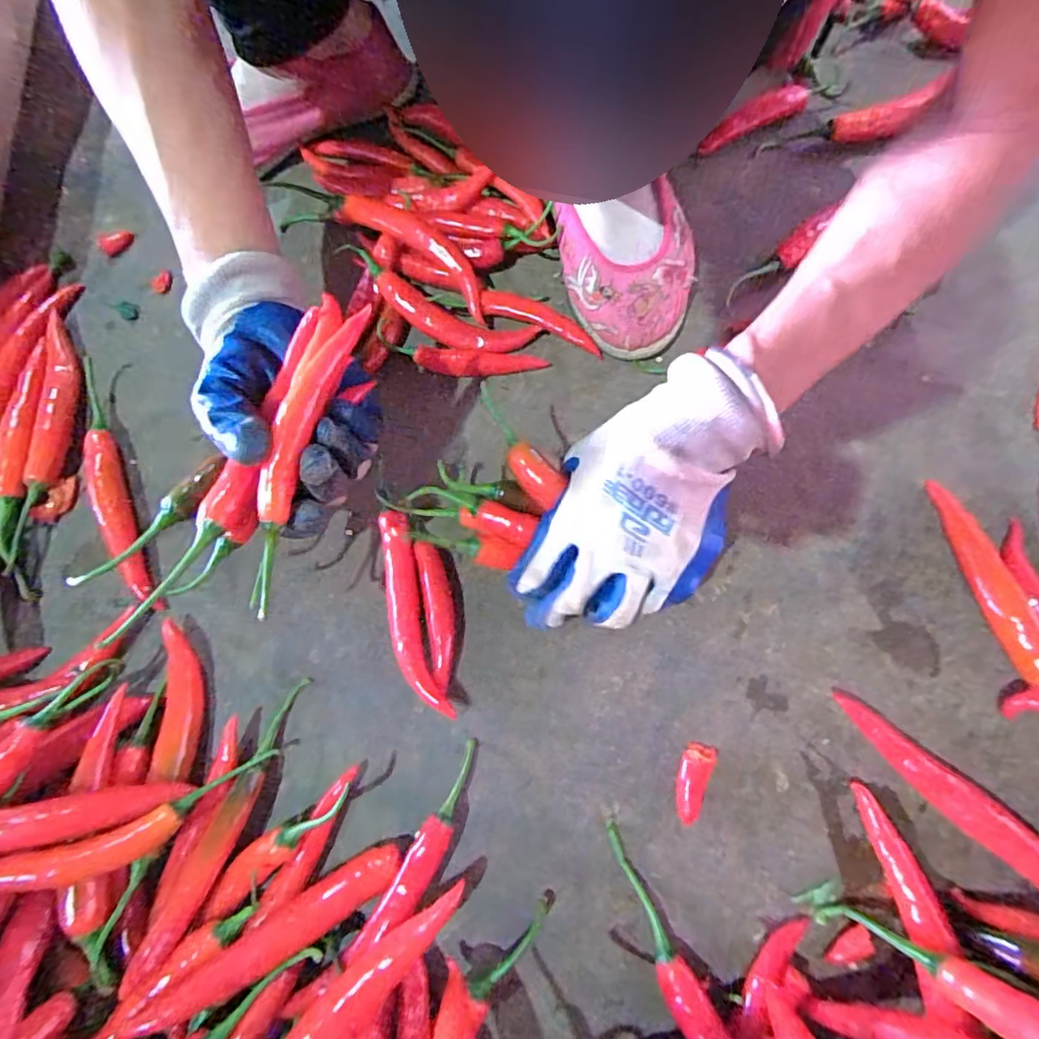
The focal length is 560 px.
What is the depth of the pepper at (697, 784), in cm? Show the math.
Edges: (709, 745), (683, 825)
Actual span ≈ 4.8 cm
Span in pixels = √((709 − 683)² + (825 − 745)²) = 84 px
Depth = focal length × actual span ÷ span in pixels = 560 × 4.8 ÷ 84 = 32.0 cm
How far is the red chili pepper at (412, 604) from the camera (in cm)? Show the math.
Edges: (383, 512), (435, 711)
Actual span ≈ 12.9 cm
Span in pixels = √((435 − 383)² + (711 − 512)²) = 206 px
Depth = focal length × actual span ÷ span in pixels = 560 × 12.9 ÷ 206 = 35.1 cm
